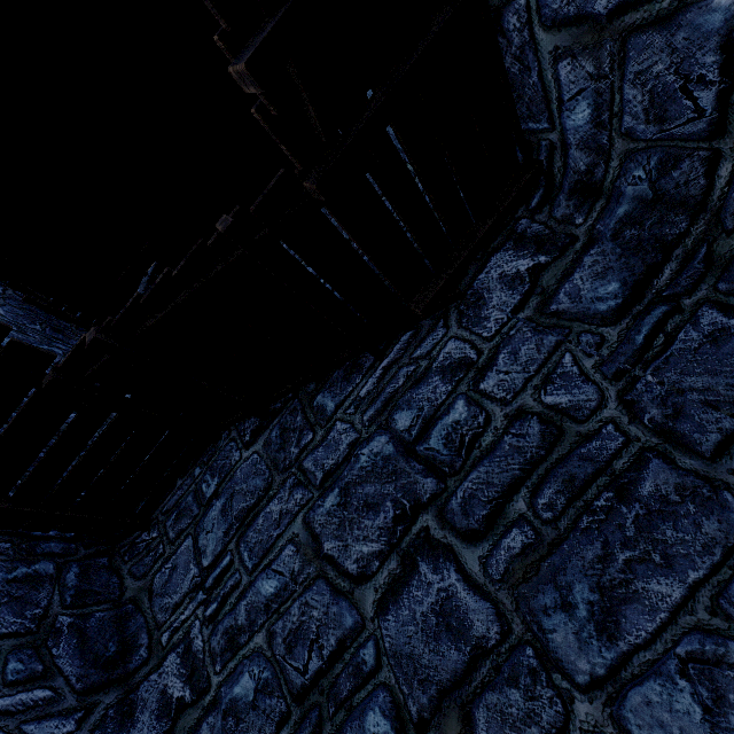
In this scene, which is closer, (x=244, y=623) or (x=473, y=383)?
(x=473, y=383)

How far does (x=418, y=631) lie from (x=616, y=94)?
3.55 metres

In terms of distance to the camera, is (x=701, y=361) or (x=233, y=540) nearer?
(x=701, y=361)

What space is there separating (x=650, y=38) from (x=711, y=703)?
3.17 meters

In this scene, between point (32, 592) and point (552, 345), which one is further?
point (32, 592)

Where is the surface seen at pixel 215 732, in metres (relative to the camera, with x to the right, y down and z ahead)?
(-1.16, 2.78, 2.80)

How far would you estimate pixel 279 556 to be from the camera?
3158 mm

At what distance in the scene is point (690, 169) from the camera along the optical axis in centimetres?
228

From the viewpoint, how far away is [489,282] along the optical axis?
125 inches

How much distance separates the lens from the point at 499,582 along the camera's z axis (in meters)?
2.20

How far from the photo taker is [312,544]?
9.93 feet

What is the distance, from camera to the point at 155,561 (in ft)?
13.3

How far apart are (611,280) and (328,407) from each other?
2537 millimetres

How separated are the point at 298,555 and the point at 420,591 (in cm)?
112

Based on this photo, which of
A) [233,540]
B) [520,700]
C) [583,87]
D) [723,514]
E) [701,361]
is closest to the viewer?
[723,514]

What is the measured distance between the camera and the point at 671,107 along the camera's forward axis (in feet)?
6.88

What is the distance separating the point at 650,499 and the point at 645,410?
20.0 inches

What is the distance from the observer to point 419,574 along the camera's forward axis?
2.47 metres

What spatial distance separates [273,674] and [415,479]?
70.5 inches

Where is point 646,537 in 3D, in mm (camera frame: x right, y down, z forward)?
(1464, 893, 1924)

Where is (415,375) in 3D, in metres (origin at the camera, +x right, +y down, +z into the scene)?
(0.42, 0.07, 3.18)

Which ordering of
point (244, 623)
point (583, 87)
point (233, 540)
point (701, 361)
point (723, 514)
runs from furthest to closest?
point (233, 540) → point (244, 623) → point (583, 87) → point (701, 361) → point (723, 514)

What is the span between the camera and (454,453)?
2688mm
